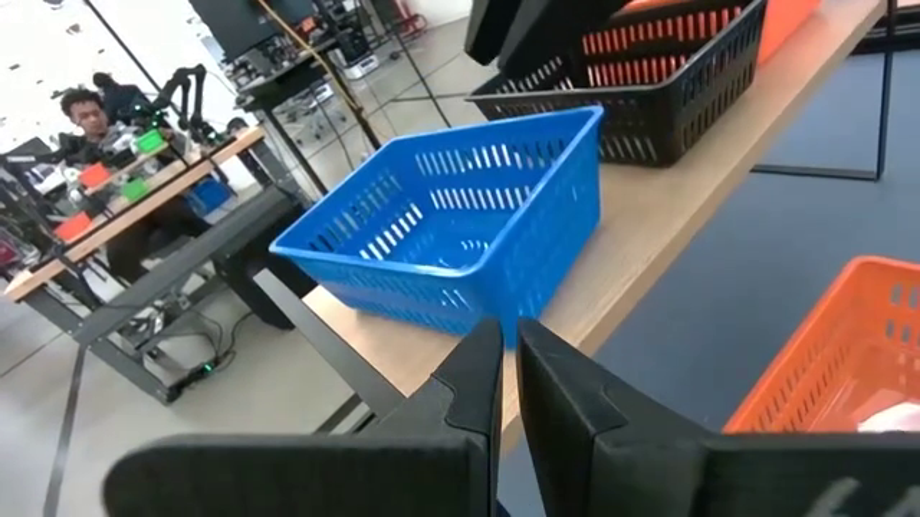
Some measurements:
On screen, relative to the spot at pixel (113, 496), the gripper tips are higher.
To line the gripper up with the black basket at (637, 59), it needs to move 11 cm to the right.
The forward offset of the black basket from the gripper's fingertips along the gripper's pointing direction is 26 cm.
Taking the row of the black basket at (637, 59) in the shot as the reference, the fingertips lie below it.
